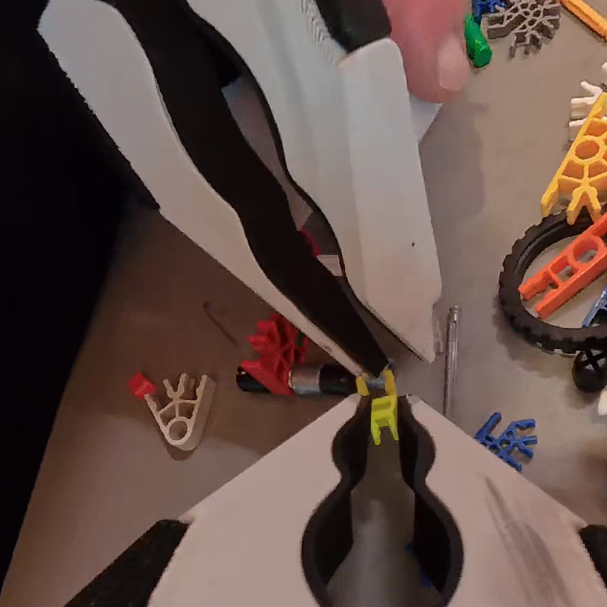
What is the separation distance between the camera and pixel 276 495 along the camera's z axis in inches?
3.89

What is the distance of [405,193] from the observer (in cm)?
13.3

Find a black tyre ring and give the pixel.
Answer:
(575,321)

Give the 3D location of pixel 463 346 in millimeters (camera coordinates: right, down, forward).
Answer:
(46, 13, 178)

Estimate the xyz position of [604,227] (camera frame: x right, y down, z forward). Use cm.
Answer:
(8.0, -1.9, 16.7)

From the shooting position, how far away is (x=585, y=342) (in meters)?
0.154

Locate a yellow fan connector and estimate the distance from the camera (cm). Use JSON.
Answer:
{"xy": [603, 158], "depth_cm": 17.7}

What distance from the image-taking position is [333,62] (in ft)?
0.399

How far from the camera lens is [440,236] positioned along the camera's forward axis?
0.200m

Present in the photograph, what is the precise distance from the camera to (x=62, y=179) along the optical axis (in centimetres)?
23.0

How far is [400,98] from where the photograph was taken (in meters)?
0.128

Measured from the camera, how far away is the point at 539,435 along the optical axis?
0.156 m
